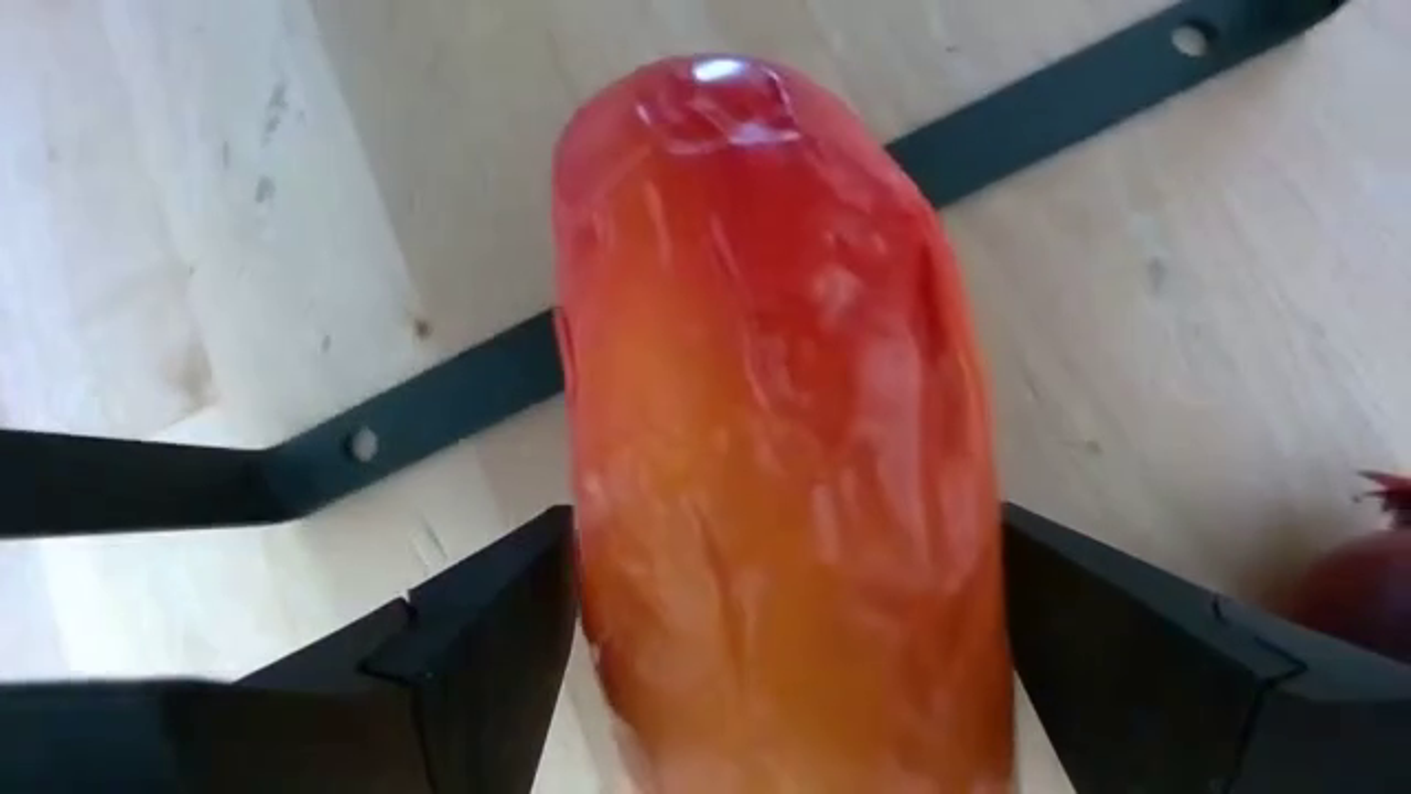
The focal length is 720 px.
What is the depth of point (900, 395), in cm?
8.3
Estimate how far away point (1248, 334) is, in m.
0.12
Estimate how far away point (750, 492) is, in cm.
8.2
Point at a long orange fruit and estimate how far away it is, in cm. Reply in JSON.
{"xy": [785, 497], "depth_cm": 8.1}
